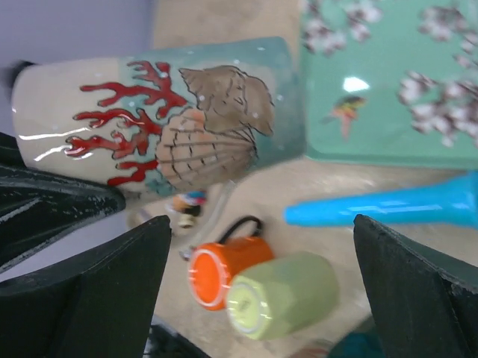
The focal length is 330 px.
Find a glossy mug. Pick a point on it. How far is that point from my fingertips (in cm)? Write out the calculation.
Where the fingertips would meet: pixel (258, 240), depth: about 14.8 cm
Glossy mug: pixel (157, 123), depth: about 15.2 cm
Forward = object depth - fingertip depth = 15.2 - 14.8 = 0.4 cm
Right of the fingertips: about -4.8 cm
Down from the fingertips: about -5.4 cm
Total distance = sqrt(forward^2 + right^2 + down^2) = sqrt(0.4^2 + (-4.8)^2 + (-5.4)^2) = 7.2 cm
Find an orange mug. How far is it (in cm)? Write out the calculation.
Pixel: (222, 257)
Edge pixels: (193, 295), (262, 225)
Size in the image = sqrt((262 - 193)^2 + (295 - 225)^2) = 98 px
True size: about 12.5 cm
Depth = focal length * true size / size in the image = 330 * 12.5 / 98 = 42.1 cm
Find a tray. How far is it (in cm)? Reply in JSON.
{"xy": [438, 85], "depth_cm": 30.5}
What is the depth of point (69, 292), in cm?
7.2
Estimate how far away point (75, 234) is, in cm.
67.2
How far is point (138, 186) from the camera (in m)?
0.165
